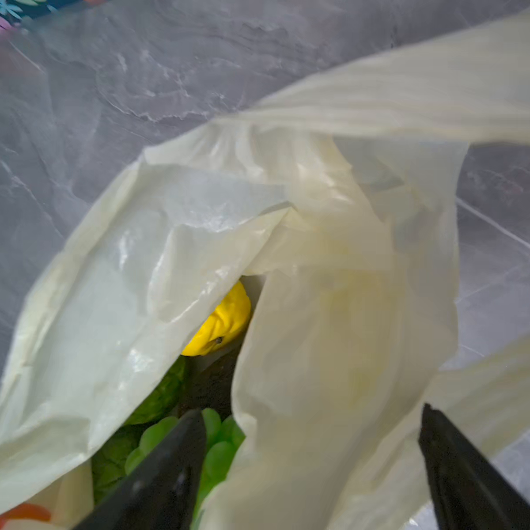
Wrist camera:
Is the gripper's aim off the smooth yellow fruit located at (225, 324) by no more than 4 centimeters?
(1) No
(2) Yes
(1)
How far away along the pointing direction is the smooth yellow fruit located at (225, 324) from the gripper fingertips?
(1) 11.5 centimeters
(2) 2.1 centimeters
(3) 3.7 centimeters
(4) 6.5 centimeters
(1)
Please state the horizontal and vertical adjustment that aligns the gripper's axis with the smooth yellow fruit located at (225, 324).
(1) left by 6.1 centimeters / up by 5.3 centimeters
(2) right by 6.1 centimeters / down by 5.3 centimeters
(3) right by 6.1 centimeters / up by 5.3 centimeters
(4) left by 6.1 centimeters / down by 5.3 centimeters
(4)
